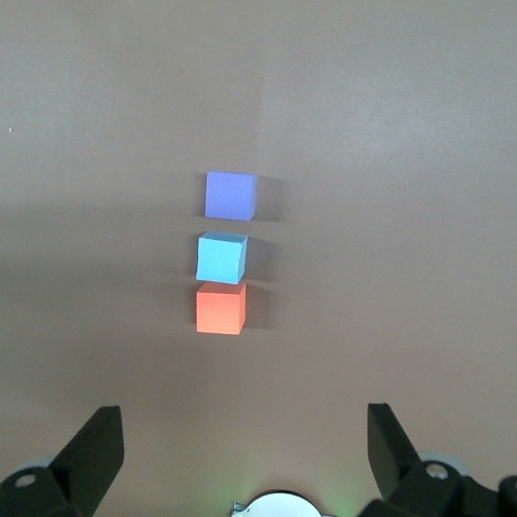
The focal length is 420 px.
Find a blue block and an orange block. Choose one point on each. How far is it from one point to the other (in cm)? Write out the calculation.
Blue block: pixel (231, 191), depth ≈ 54.7 cm
Orange block: pixel (221, 302), depth ≈ 58.8 cm
Gap in the image plane ≈ 15.0 cm
Depth gap = 58.8 - 54.7 = 4.1 cm
Distance = √(gap in the image plane² + depth gap²) = √(15.0² + 4.1²) = 15.6 cm
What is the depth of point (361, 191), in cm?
59.2
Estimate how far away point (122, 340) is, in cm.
68.0
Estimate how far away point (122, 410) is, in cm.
71.2
